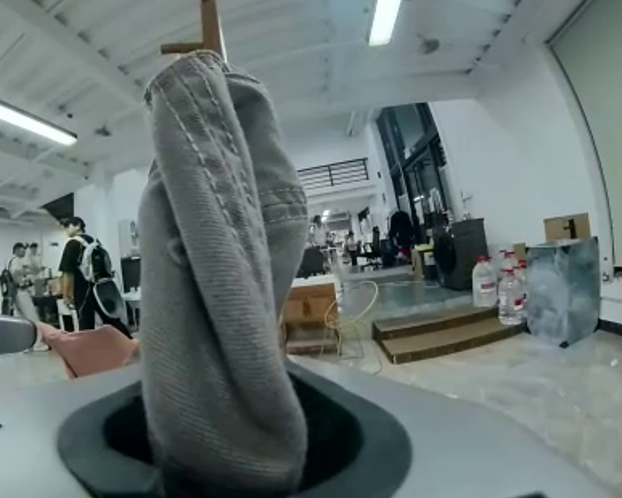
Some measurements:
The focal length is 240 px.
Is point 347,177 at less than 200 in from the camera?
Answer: no
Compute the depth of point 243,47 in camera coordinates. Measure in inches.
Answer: 74 in
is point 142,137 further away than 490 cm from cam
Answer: no
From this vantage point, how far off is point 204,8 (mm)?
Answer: 269 mm
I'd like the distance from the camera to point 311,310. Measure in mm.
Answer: 2680 mm
